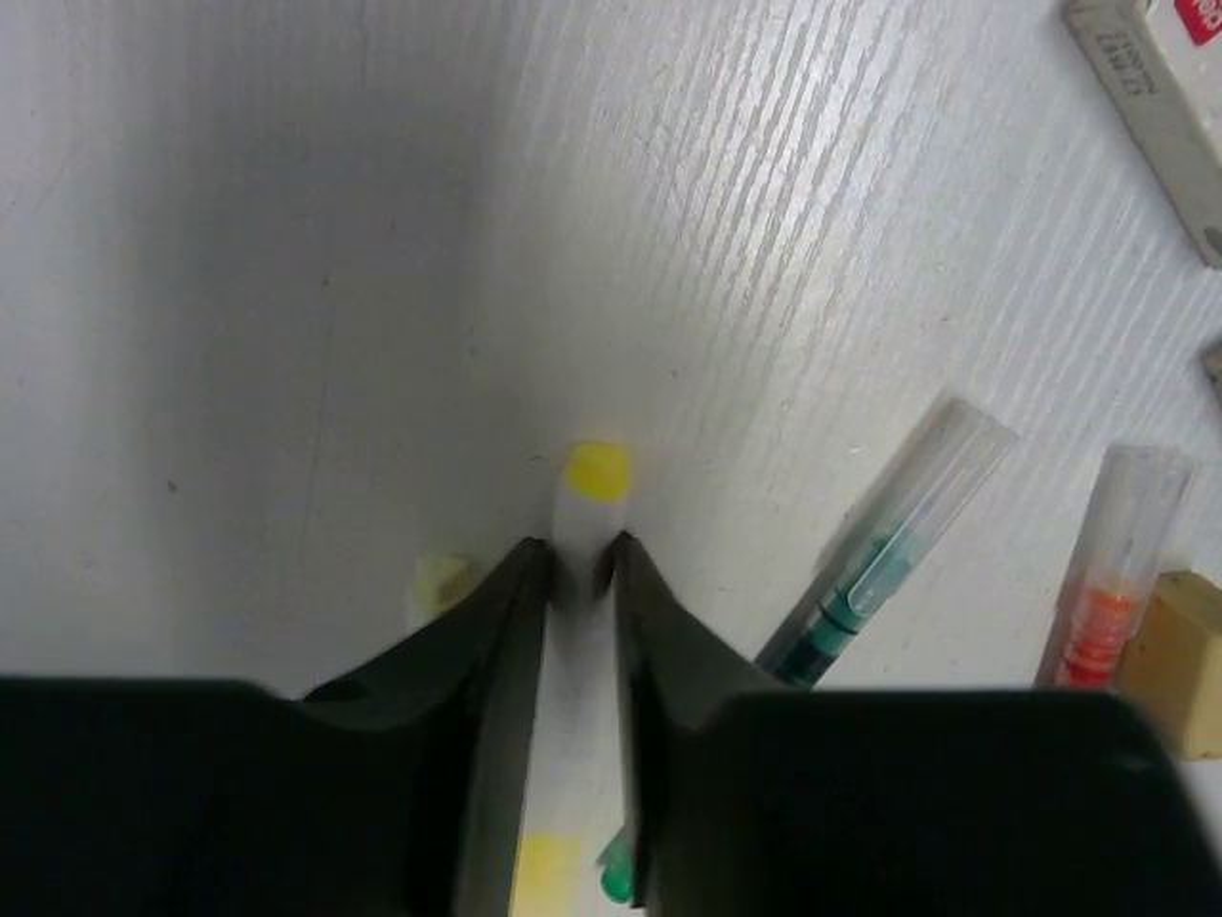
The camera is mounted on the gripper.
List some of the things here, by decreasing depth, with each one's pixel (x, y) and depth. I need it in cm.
pale yellow object: [547, 864]; 18.5 cm
teal pen with clear cap: [963, 446]; 14.5 cm
pale yellow object: [594, 470]; 14.1 cm

